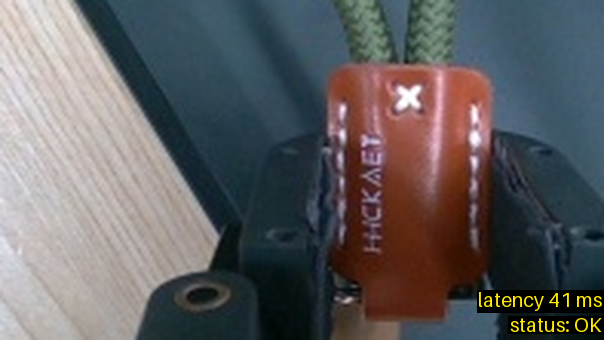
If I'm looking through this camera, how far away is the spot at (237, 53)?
Roughly 17.2 centimeters.

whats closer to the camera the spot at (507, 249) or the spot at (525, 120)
The spot at (507, 249) is nearer the lens.

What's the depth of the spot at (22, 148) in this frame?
Around 17.4 centimeters.

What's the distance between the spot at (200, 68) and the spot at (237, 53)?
I'd say 1.0 centimeters.

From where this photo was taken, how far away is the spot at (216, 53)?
Its depth is about 17.2 centimeters.

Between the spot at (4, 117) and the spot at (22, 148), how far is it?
They're about 0.9 centimeters apart.

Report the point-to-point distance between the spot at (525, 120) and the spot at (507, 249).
roughly 9.5 centimeters

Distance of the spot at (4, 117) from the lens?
About 17.4 centimeters.

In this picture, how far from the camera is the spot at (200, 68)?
17.2 centimeters from the camera.

